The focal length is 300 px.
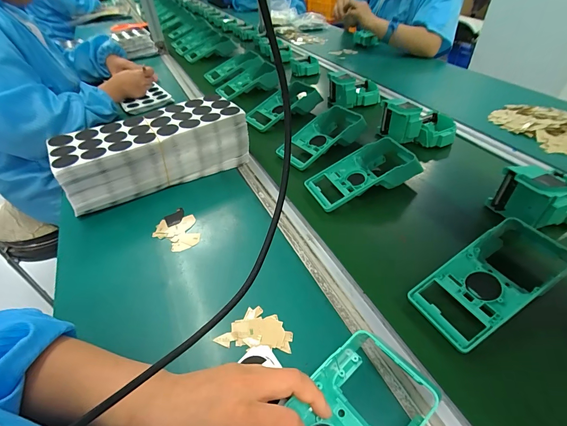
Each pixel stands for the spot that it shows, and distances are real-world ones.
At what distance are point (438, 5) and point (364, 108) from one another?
0.481 m

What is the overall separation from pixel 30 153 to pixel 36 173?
0.244 feet

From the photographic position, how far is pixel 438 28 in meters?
0.937

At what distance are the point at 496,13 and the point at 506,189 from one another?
1185mm

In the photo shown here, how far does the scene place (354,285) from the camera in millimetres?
384

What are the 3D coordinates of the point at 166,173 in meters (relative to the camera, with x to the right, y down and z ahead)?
(-0.197, -0.067, 0.513)

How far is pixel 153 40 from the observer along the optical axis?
1.181m

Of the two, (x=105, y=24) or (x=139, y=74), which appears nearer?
(x=139, y=74)

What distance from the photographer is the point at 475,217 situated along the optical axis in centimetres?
47.6

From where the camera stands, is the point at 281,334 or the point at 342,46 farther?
the point at 342,46

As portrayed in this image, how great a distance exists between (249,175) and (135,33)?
0.966m

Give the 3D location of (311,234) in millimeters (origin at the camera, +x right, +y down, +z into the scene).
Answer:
(42, 32, 450)

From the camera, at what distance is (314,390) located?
24.3 centimetres

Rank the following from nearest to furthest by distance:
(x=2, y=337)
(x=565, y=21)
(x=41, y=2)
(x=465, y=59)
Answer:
(x=2, y=337), (x=565, y=21), (x=465, y=59), (x=41, y=2)

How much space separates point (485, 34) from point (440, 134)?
1076 millimetres

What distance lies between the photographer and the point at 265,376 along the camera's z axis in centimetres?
23.5

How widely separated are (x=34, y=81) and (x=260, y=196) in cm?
53.3

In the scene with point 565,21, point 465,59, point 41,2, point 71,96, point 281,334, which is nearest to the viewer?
point 281,334

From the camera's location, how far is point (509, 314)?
0.318m

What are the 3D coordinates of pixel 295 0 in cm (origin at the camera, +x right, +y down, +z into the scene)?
(7.0, -124.1, 178.3)

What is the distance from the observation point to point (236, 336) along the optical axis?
13.18 inches

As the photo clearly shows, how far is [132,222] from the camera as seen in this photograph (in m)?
0.489

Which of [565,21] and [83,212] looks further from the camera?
[565,21]
